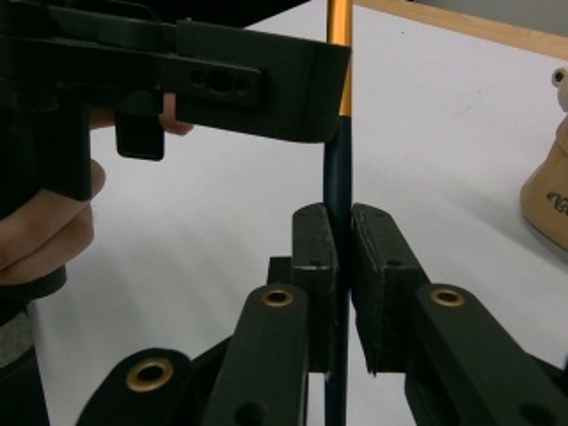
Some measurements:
The spot at pixel <134, 331> is at a depth of 23.6 cm.
Of the spot at pixel <403, 357> and the spot at pixel <29, 180>, the camera is farther from the spot at pixel <29, 180>.
Of the spot at pixel <110, 165> and the spot at pixel <194, 105>, the shallower in depth is the spot at pixel <194, 105>.
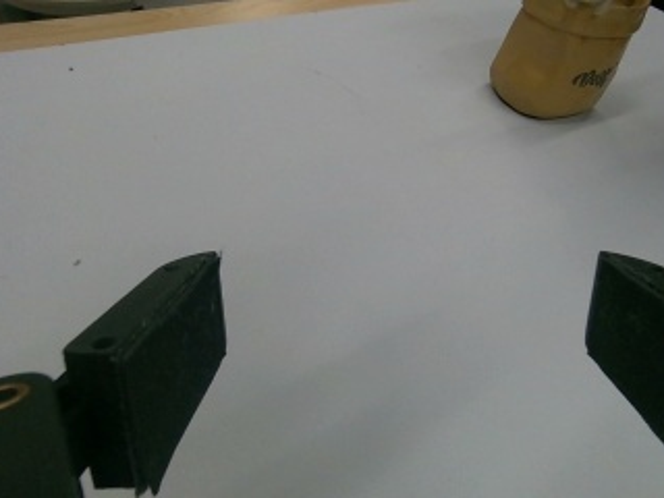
The spot at pixel <606, 156> is at a depth of 28.8 cm.
Of the spot at pixel <393, 401> and the spot at pixel <577, 32>, the camera is farther from the spot at pixel <577, 32>.
Of the spot at pixel <111, 258> and the spot at pixel <337, 146>, the shallower in depth is the spot at pixel <111, 258>.
